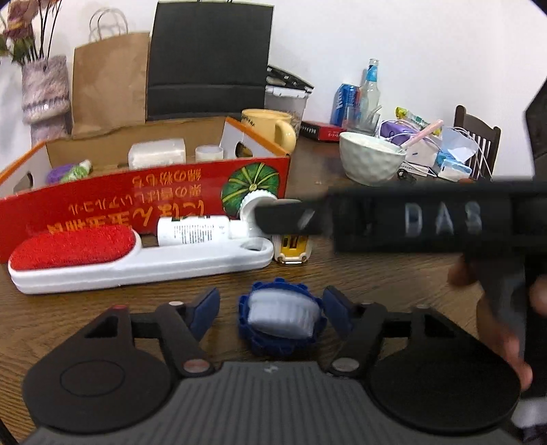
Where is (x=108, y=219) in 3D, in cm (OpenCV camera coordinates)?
(-14.1, -0.7, 18.6)

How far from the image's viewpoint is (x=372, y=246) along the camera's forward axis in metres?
0.071

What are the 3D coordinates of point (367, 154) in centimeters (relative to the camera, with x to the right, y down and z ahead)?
(14.2, -11.1, 35.4)

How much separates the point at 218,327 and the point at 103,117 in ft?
1.791

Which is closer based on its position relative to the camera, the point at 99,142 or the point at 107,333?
the point at 107,333

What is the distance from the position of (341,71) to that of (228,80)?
35.7cm

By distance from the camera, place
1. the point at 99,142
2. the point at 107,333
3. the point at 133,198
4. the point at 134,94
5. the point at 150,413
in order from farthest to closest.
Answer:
the point at 134,94 → the point at 99,142 → the point at 133,198 → the point at 107,333 → the point at 150,413

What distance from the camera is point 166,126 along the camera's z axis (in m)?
0.361

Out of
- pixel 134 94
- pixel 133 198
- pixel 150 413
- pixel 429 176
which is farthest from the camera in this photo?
pixel 429 176

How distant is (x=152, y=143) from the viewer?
340 mm

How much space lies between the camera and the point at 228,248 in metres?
0.193

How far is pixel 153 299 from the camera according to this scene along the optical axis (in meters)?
0.163

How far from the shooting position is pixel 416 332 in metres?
0.071

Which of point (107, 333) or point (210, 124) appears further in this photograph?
point (210, 124)

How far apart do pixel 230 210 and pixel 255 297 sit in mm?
125

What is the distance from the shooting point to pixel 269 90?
1.647 feet

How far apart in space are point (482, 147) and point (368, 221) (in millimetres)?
1269

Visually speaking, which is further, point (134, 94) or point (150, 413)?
point (134, 94)

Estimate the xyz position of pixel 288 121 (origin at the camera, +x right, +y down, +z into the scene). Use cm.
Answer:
(2.7, -19.2, 43.0)

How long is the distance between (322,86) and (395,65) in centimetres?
28.5

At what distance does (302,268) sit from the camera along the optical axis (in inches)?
8.31

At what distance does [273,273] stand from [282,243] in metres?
0.026

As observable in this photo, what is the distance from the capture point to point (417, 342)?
0.065 meters
